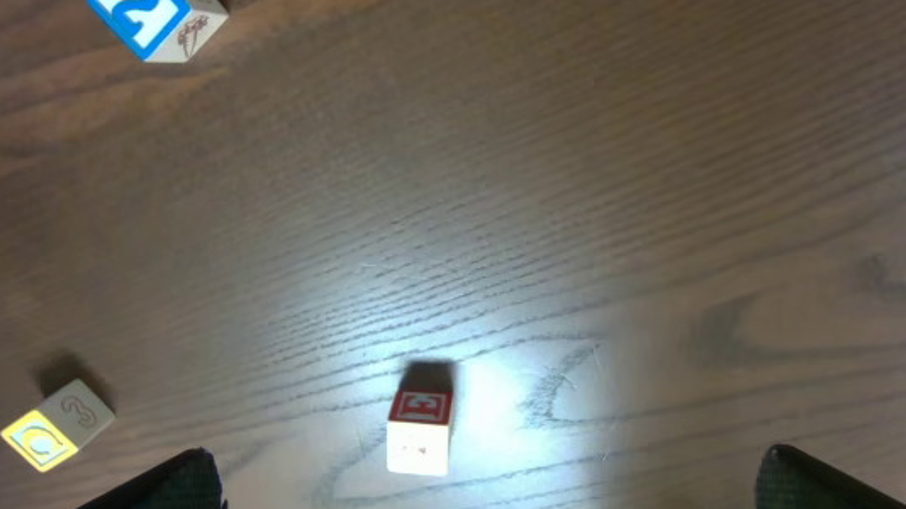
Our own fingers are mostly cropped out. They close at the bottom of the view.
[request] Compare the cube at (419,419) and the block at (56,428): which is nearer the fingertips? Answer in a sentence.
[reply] Checking the cube at (419,419) against the block at (56,428), the one nearer my gripper is the cube.
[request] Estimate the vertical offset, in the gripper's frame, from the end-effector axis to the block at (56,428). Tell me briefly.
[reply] Go 4.3 inches down.
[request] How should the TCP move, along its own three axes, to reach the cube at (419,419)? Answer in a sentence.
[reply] Move the gripper 1.2 inches left, 3.8 inches down and 5.6 inches forward.
